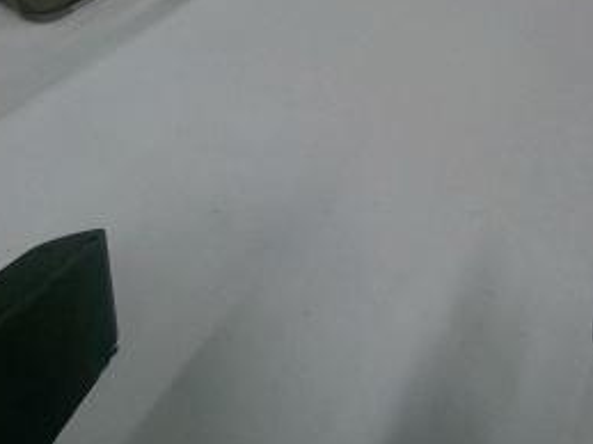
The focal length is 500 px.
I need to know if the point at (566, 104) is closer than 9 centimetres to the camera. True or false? false
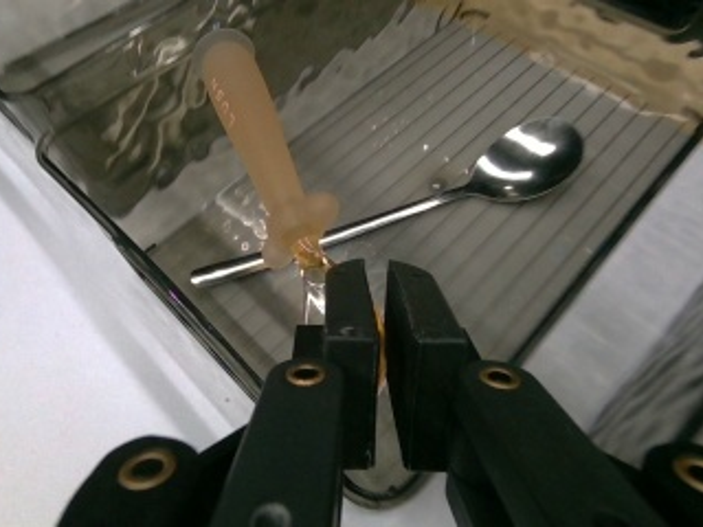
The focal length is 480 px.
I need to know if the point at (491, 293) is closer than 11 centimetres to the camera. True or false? false
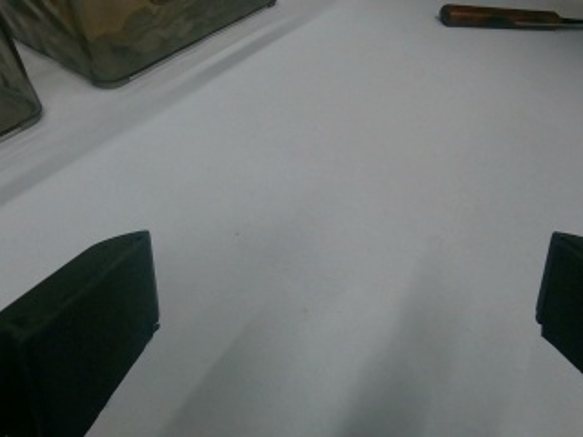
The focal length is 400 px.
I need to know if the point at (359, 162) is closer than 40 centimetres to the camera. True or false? true
